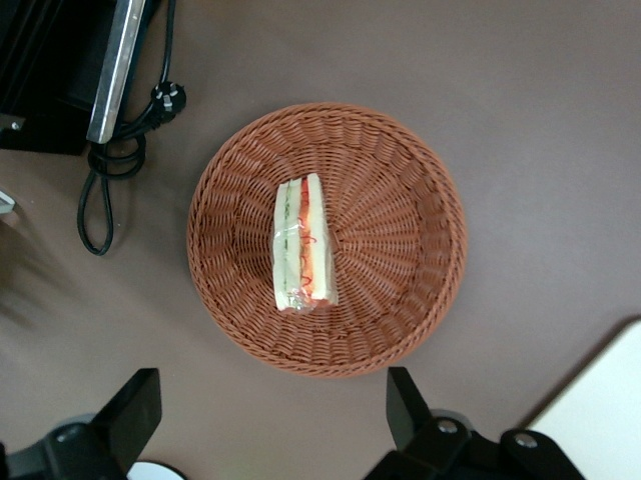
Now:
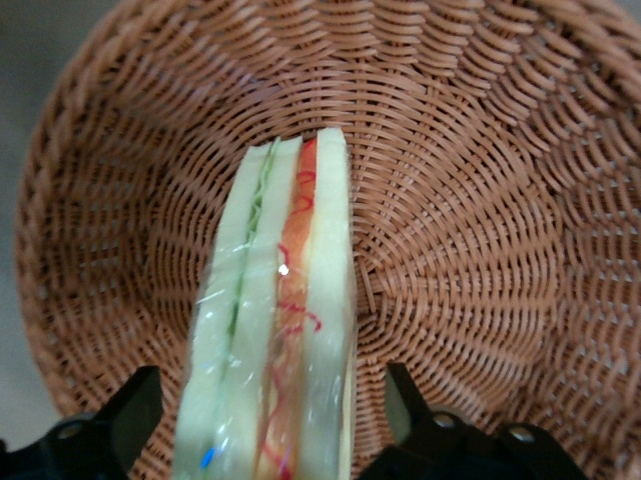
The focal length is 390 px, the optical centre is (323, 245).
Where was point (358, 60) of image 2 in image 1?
[320, 144]
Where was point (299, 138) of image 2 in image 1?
[300, 178]
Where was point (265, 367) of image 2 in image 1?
[299, 254]
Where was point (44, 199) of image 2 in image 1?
[200, 214]
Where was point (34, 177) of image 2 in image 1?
[197, 206]
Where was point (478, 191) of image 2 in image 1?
[376, 191]
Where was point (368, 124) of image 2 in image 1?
[327, 169]
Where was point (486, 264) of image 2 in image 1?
[384, 221]
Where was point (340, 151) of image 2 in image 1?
[317, 182]
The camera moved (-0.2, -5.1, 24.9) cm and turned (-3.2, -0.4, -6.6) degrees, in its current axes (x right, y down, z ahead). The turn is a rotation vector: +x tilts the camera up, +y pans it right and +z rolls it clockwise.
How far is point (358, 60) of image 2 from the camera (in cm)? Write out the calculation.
Match in image 1: (320, 144)
Lens distortion: small
With the camera's turn undone = (320, 144) rotated by (3.2, 0.4, 6.6) degrees = (336, 121)
Disparity in y = 121 - 60 = 61 px
Pixels from centre = 121 - 245 = -124 px
Depth = (focal length · move down - pixels from centre · move ahead) / disparity = (390 · (-5.1) - (-124) · 24.9) / 61 = (-1989 - (-3087.6)) / 61 = 1098.6 / 61 = 18.0 cm
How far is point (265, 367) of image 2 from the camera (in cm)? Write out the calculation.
Match in image 1: (299, 254)
Lens distortion: small
With the camera's turn undone = (299, 254) rotated by (3.2, 0.4, 6.6) degrees = (302, 230)
Disparity in y = 230 - 367 = -137 px
Pixels from centre = 230 - 245 = -15 px
Depth = (focal length · move down - pixels from centre · move ahead) / disparity = (390 · (-5.1) - (-15) · 24.9) / (-137) = (-1989 - (-373.5)) / (-137) = -1615.5 / (-137) = 11.8 cm
